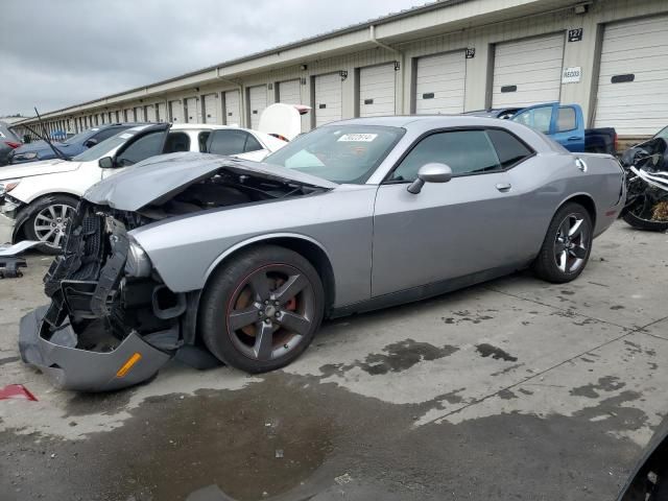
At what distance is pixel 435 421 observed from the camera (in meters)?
2.62

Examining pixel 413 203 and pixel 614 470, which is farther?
pixel 413 203

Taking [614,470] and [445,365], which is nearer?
[614,470]

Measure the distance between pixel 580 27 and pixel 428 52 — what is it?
452 centimetres

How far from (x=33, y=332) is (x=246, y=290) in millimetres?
1355

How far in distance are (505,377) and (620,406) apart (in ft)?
1.95

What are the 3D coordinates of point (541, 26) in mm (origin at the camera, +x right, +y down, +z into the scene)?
(4791, -5177, 12141)

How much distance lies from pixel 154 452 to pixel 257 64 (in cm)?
2070

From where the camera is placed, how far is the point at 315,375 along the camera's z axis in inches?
122

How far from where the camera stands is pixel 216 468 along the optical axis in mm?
2271

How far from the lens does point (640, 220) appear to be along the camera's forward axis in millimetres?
7352

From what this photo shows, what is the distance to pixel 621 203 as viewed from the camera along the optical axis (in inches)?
206

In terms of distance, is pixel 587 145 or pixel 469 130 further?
pixel 587 145

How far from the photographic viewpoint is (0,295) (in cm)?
466

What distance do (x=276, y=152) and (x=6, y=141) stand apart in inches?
411

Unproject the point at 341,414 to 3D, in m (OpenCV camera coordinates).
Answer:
(0.04, 0.84, 2.69)

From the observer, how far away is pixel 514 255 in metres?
4.29

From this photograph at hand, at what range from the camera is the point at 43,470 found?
225 centimetres

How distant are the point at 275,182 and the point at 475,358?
1682mm

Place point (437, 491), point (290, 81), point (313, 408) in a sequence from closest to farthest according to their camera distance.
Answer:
point (437, 491), point (313, 408), point (290, 81)

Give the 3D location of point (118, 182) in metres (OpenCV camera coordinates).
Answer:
(-1.34, -0.42, 3.26)

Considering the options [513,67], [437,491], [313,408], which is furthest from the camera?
[513,67]

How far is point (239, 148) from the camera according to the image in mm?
7816
